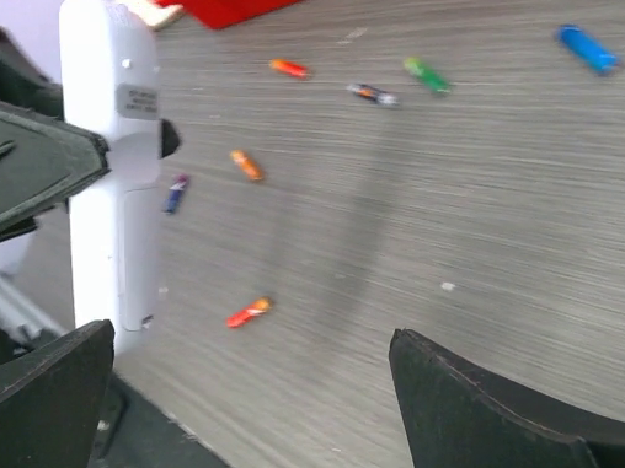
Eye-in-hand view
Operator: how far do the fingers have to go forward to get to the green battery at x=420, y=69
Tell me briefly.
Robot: Around 10.3 inches to go.
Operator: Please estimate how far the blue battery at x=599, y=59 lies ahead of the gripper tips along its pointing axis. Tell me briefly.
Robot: Around 7.7 inches to go.
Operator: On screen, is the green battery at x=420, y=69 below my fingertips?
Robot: No.
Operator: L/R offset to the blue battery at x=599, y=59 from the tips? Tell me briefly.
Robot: Best guess: 7.9 inches right.
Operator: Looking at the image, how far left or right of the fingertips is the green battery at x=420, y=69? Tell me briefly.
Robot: For the green battery at x=420, y=69: 4.7 inches right.
